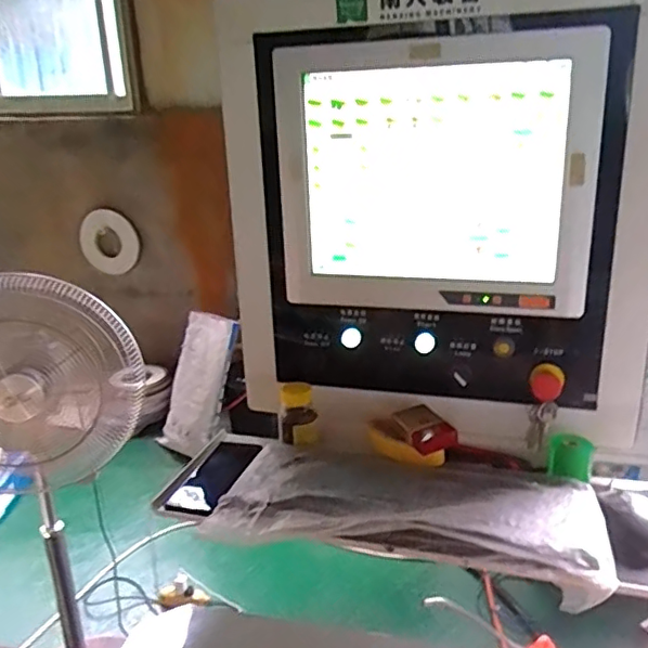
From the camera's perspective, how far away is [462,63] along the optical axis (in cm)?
76.6

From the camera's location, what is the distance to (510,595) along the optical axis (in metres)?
1.923

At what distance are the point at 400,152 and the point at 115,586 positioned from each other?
1.730m

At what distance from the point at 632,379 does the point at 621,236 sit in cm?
19.4

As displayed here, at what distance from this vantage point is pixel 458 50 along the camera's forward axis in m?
0.762

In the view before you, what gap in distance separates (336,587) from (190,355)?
1161 millimetres

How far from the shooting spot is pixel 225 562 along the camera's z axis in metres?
2.089

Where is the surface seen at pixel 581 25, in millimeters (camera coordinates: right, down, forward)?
(308, -357, 712)

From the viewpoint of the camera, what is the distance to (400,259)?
2.774ft

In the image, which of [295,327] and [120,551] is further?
[120,551]

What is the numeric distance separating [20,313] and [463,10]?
3.215 feet

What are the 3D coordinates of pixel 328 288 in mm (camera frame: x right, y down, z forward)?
(8, -51, 884)

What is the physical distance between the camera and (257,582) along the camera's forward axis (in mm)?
2105

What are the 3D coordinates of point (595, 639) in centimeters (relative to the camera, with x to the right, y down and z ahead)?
(80.6, 93.7, 174.6)

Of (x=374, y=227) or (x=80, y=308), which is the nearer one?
(x=374, y=227)

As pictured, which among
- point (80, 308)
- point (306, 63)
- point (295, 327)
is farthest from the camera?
point (80, 308)

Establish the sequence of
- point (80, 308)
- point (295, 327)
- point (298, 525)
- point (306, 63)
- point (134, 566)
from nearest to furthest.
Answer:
point (298, 525) → point (306, 63) → point (295, 327) → point (80, 308) → point (134, 566)

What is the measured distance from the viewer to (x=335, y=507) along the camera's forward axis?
0.718 m

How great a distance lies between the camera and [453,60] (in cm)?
76.8

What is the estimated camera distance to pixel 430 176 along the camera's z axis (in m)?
0.812

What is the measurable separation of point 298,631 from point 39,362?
2.961ft

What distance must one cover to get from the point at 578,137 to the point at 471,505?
0.466m

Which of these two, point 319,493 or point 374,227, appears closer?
point 319,493
